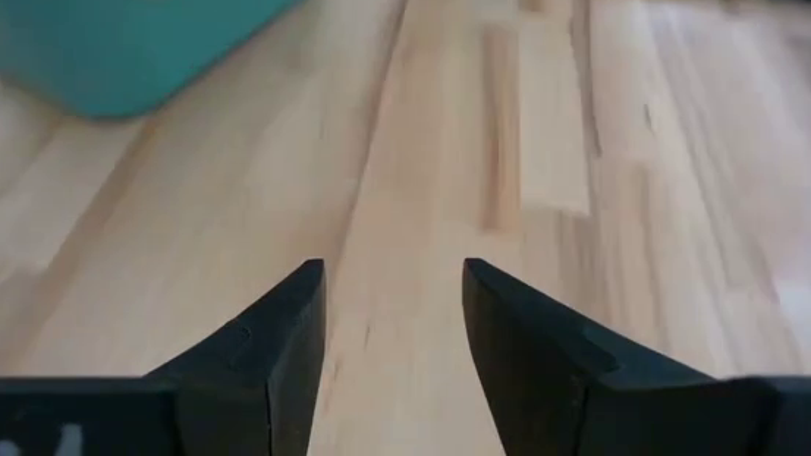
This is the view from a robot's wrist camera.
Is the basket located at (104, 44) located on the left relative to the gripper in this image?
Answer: Yes.
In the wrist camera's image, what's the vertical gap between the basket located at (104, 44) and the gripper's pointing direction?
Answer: 1.7 in up in the tool frame.
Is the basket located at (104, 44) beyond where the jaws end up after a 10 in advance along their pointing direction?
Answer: No.
